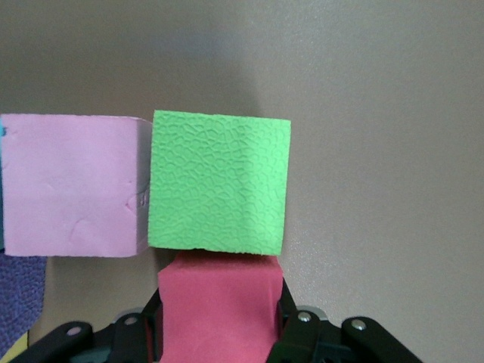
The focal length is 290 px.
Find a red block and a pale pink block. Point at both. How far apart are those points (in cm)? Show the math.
Red block: pixel (217, 309), depth ≈ 13.3 cm
Pale pink block: pixel (72, 185), depth ≈ 12.9 cm
Gap in the image plane ≈ 8.5 cm
Depth gap = 13.3 − 12.9 = 0.4 cm
Straight-line distance = √(gap in the image plane² + depth gap²) = √(8.5² + 0.4²) = 8.5 cm
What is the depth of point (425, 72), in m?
0.189
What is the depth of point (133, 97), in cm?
18.6
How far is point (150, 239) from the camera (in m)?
0.130
